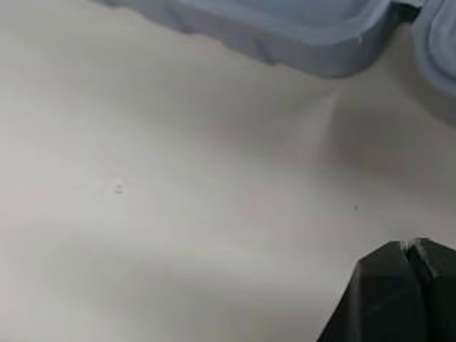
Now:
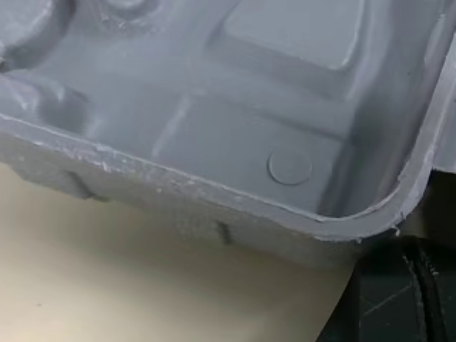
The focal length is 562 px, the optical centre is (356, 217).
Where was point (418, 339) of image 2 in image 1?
on the gripper
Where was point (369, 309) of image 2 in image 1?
on the gripper
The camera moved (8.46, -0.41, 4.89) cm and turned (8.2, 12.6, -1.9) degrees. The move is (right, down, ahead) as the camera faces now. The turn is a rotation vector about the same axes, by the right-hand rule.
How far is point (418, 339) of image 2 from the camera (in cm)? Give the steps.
In image 1: it moves with the camera, so can't triangulate
Estimated depth ≈ 6.5 cm
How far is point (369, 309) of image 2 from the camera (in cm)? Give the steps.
In image 1: it moves with the camera, so can't triangulate
Estimated depth ≈ 7.1 cm
